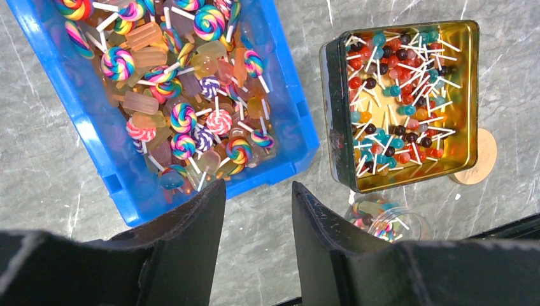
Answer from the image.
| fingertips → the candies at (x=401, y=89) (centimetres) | 27 |
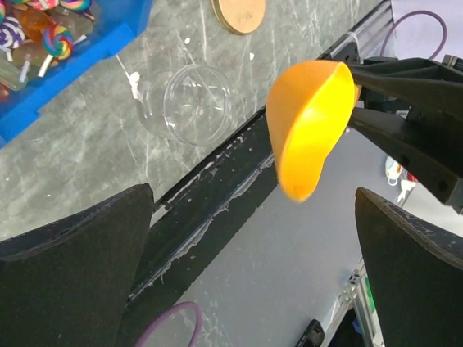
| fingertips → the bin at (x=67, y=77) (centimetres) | 20 |
